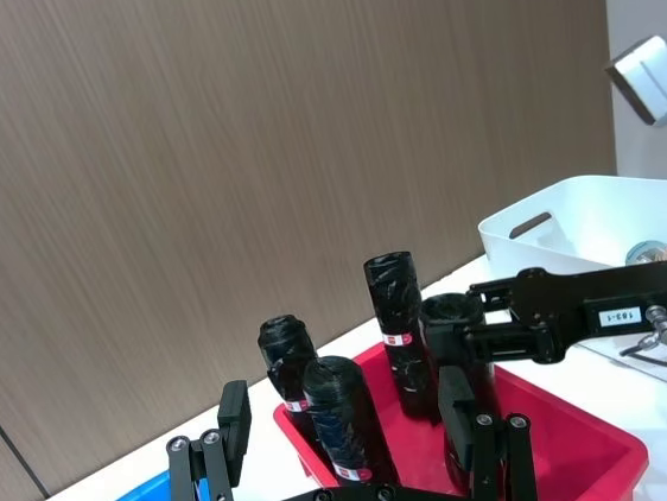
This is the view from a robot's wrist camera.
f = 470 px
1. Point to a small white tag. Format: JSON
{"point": [617, 316]}
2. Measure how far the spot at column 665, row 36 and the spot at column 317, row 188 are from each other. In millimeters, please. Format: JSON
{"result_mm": 611}
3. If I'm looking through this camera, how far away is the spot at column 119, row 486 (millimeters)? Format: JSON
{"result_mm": 507}
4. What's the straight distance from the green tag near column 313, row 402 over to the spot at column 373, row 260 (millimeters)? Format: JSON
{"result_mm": null}
